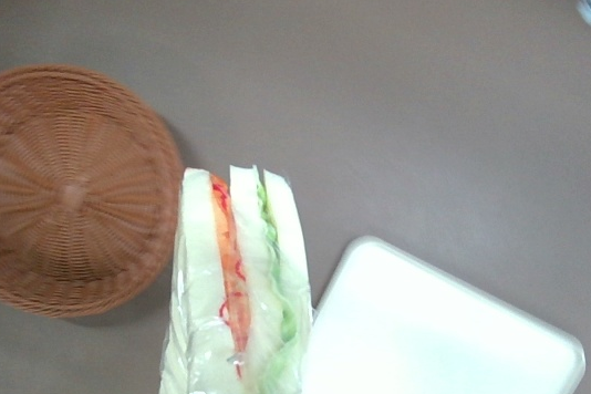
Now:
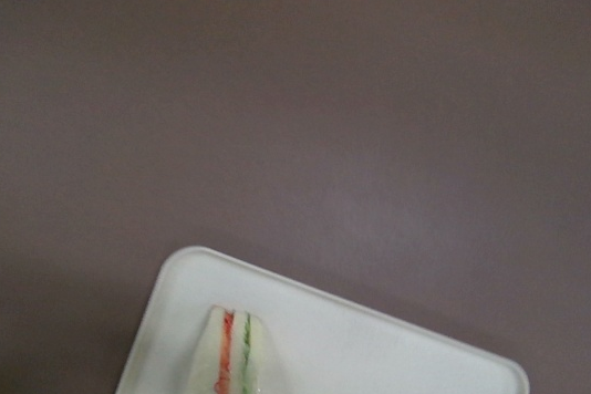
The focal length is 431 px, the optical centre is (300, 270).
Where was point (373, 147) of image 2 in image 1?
[500, 182]
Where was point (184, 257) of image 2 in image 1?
[363, 245]
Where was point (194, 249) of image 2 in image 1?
[370, 240]
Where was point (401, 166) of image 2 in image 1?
[518, 197]
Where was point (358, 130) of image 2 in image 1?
[491, 168]
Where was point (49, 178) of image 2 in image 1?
hidden
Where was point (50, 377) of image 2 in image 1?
hidden
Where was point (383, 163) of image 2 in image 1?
[506, 193]
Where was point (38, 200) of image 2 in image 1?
hidden
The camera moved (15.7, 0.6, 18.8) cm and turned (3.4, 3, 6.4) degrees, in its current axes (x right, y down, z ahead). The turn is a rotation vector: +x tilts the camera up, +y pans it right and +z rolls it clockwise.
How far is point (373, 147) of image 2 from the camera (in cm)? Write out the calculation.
Same point in image 1: (500, 182)
Lens distortion: small
With the camera's turn undone = (500, 182) rotated by (-3.4, -3, -6.4) degrees = (462, 190)
Parallax in x = 462 - 373 = 89 px
Pixels from centre = 462 - 300 = 162 px
Depth = (focal length * move right - pixels from centre * move ahead) / parallax = (431 * 15.7 - 162 * 18.8) / 89 = (6766.7 - 3045.6) / 89 = 3721.1 / 89 = 41.8 cm
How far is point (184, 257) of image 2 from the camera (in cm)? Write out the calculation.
Same point in image 1: (363, 245)
Lens distortion: small
With the camera's turn undone = (363, 245) rotated by (-3.4, -3, -6.4) degrees = (338, 265)
Parallax in x = 338 - 184 = 154 px
Pixels from centre = 338 - 300 = 38 px
Depth = (focal length * move right - pixels from centre * move ahead) / parallax = (431 * 15.7 - 38 * 18.8) / 154 = (6766.7 - 714.4) / 154 = 6052.3 / 154 = 39.3 cm
